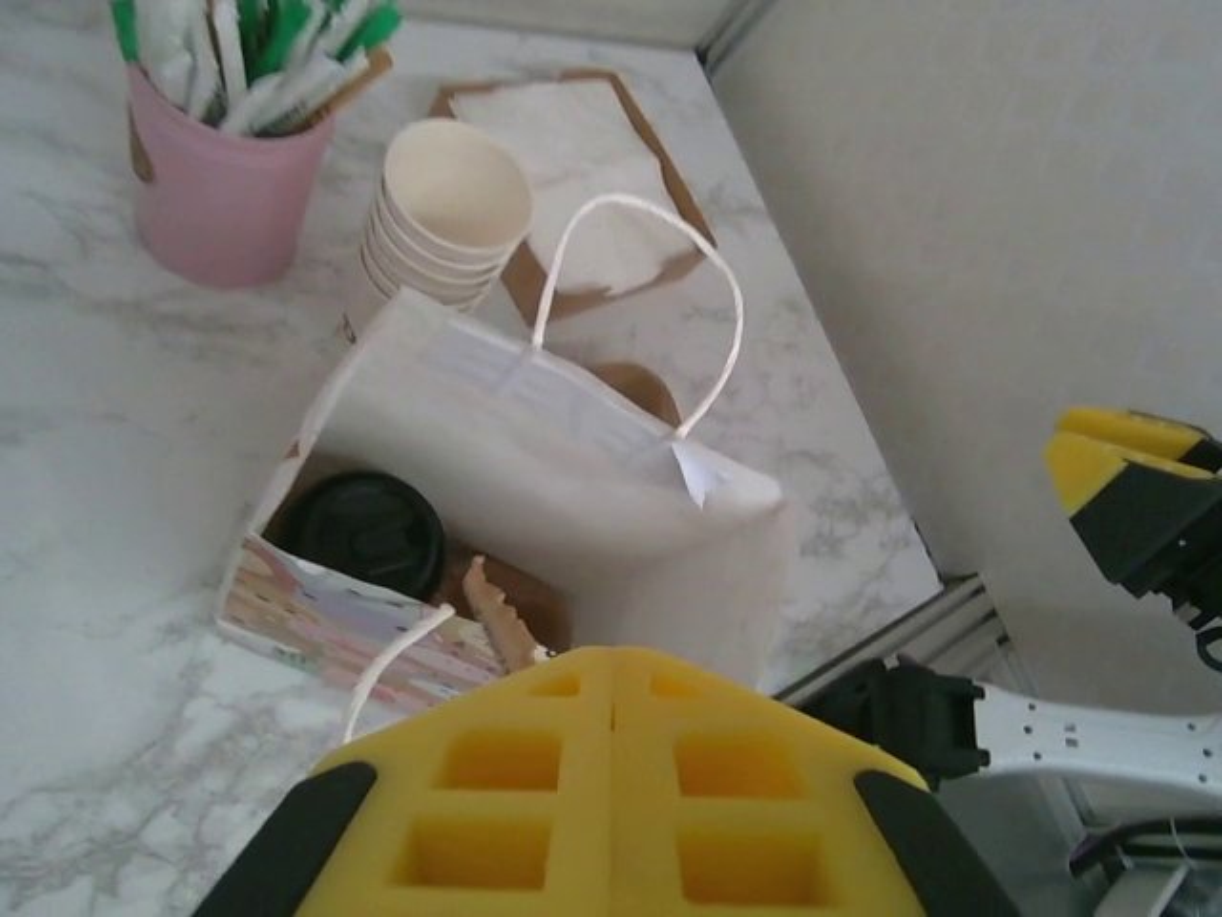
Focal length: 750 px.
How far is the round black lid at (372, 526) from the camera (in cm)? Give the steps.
Physical size ≈ 8.0 cm
Edge pixels: (299, 502), (444, 550)
Size in pixels = √((444 - 299)² + (550 - 502)²) = 153 px
Distance from the camera = focal length · physical size / size in pixels = 750 · 8.0 / 153 = 39.2 cm
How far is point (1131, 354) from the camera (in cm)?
67.5
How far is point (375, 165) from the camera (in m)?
0.62
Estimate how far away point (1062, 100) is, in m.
0.67
